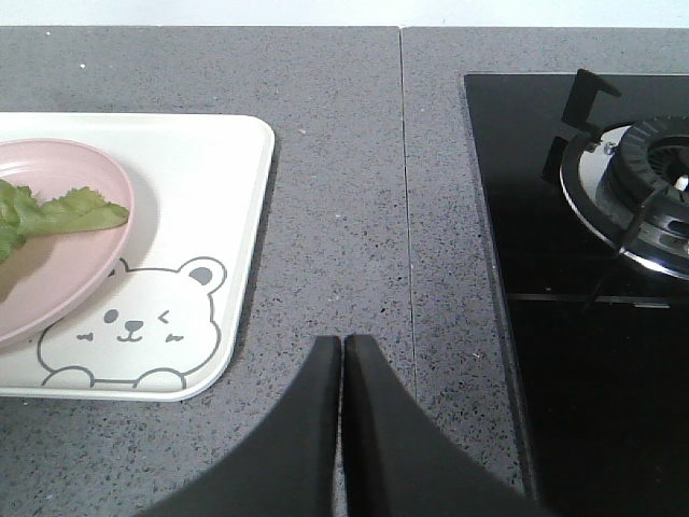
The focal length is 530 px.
Give me the range from the camera to the spot at [239, 382].
(1) 99.3 cm
(2) 56.5 cm
(3) 32.2 cm
=> (3)
How far is the spot at [18, 430] from me, looking through this camera?
(1) 62.2 cm
(2) 126.9 cm
(3) 30.5 cm
=> (3)
How far does the spot at [286, 103] lie from the point of view of this shot?
(1) 29.4 cm
(2) 51.2 cm
=> (2)
Work out how far the spot at [669, 476] is from the camera's viewpoint.
(1) 27.7 cm
(2) 19.1 cm
(3) 57.9 cm
(4) 40.0 cm
=> (1)
